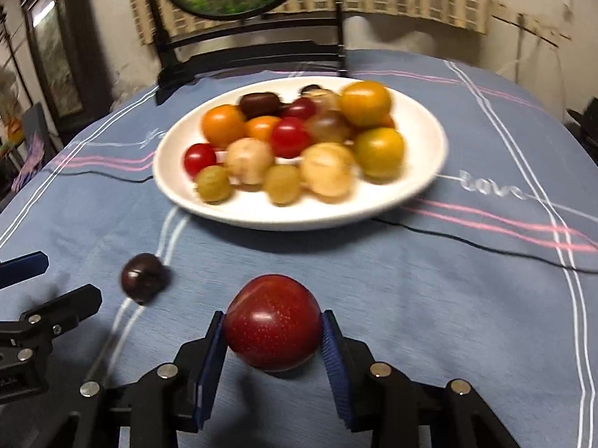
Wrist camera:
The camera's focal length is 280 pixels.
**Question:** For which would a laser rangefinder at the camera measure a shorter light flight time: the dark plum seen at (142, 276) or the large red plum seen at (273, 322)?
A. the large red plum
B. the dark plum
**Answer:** A. the large red plum

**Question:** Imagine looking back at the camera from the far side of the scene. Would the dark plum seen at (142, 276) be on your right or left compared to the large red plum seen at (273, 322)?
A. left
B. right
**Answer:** B. right

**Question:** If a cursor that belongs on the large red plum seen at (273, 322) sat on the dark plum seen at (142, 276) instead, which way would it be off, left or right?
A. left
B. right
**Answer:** A. left

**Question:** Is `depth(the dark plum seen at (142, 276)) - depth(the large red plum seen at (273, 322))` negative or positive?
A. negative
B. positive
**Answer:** B. positive

